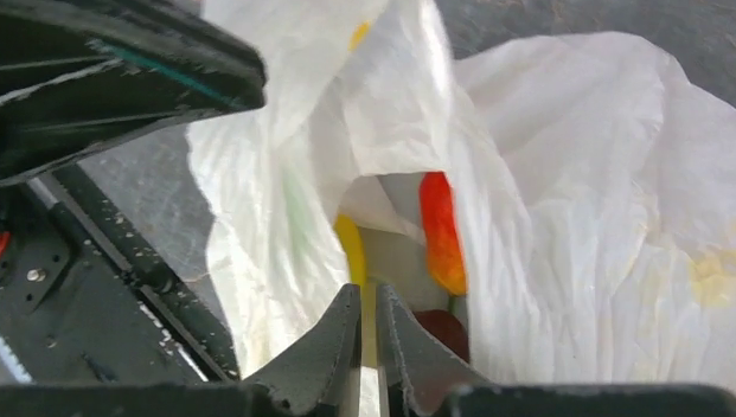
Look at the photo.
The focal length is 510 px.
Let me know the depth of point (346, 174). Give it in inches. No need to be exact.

Point (346, 174) sits about 8 in away.

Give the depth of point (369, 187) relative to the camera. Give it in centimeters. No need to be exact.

31 cm from the camera.

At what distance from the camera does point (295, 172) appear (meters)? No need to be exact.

Approximately 0.21 m.

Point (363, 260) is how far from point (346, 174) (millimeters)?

They're about 104 mm apart.

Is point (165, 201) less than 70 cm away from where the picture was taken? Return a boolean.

true

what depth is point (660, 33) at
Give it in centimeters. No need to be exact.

Estimated at 28 cm.

